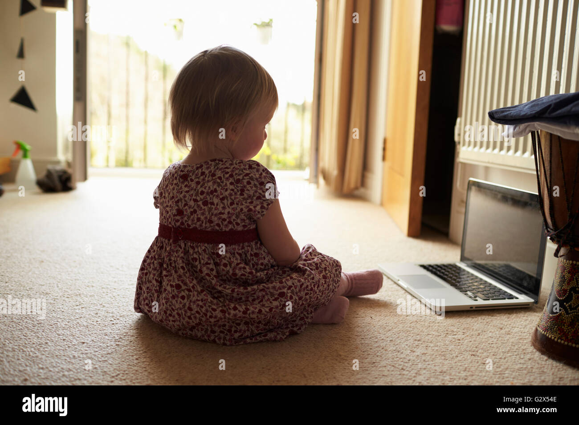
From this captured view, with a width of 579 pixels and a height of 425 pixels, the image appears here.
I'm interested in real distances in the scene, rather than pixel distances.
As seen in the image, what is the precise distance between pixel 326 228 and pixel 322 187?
38.9 inches

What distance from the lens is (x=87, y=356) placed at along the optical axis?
34.9 inches

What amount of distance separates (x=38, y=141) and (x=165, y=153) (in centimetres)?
120

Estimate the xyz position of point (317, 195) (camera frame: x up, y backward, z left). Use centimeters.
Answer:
(10, -296, -16)

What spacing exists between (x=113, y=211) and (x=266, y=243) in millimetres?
1482

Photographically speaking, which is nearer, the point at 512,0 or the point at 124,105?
the point at 512,0

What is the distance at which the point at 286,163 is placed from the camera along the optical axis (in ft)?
14.0

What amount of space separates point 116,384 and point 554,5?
4.17 feet

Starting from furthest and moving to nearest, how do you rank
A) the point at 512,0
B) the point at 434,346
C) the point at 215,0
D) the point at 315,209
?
1. the point at 215,0
2. the point at 315,209
3. the point at 512,0
4. the point at 434,346

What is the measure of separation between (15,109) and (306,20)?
206cm

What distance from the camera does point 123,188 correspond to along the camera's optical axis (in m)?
3.06

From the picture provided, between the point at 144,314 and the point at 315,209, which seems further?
the point at 315,209

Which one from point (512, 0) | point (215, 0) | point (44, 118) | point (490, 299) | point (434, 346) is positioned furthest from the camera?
point (215, 0)

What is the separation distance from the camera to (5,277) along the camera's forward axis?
132 cm

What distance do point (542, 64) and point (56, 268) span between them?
4.61 ft

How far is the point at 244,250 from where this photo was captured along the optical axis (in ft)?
3.31

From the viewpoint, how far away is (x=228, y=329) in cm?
96

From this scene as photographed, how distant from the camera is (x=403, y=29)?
2.17 m

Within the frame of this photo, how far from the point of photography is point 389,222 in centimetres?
223

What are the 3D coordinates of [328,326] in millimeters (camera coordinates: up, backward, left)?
(-239, -1059, -81)

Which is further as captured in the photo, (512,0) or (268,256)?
(512,0)

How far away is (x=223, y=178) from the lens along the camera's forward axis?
3.17 feet

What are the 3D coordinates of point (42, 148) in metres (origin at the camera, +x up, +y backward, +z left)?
(0.39, -3.07, 1.50)
